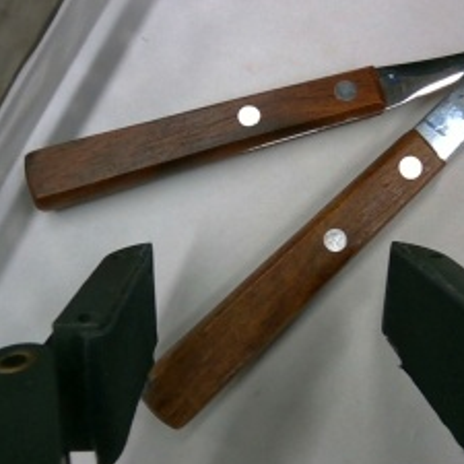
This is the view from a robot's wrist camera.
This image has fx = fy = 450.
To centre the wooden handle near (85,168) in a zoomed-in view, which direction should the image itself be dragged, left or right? right
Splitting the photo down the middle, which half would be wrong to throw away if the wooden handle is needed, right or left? left
